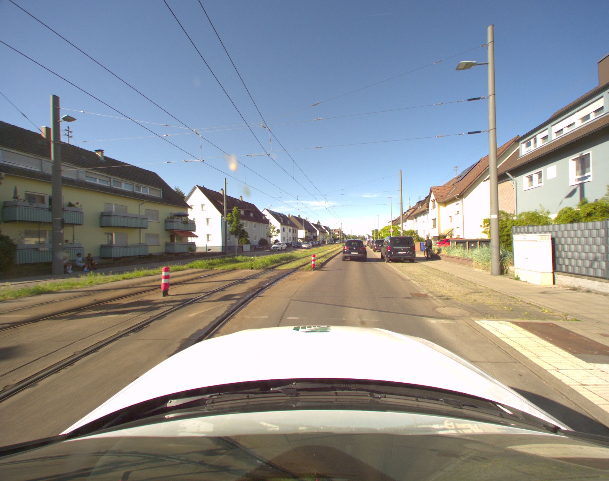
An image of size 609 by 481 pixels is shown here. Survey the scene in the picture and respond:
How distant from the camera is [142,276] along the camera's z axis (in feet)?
34.0

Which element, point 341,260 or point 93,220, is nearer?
point 341,260

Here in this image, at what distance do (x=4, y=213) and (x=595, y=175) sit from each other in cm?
3485

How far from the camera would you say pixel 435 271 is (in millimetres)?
11034

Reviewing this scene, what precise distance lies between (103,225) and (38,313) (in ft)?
66.7

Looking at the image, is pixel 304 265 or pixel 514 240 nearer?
pixel 514 240

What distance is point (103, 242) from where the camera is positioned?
70.1 feet

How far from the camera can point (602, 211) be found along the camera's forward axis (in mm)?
9523

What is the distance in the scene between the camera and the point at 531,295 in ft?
19.5

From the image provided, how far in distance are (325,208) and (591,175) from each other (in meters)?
21.2

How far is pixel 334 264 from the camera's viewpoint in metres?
14.6

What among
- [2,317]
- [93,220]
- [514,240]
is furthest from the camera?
[93,220]

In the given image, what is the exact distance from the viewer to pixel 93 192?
20.5 m

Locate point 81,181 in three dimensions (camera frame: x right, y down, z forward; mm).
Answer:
(-19816, -4935, 19885)

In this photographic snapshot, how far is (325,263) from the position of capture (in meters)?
15.1

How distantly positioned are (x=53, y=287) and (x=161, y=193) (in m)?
25.4

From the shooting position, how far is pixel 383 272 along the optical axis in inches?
453

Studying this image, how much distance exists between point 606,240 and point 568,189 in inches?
432

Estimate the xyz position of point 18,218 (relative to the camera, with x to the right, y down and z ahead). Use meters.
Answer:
(-19.05, -1.32, 14.95)

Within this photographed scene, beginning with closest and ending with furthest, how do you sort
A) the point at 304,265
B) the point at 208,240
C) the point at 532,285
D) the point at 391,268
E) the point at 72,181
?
the point at 532,285 < the point at 304,265 < the point at 391,268 < the point at 72,181 < the point at 208,240

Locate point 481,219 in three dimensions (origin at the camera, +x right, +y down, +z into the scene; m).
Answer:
(18.86, -2.17, 24.90)

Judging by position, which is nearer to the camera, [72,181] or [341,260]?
[341,260]

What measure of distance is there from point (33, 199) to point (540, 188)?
35654 mm
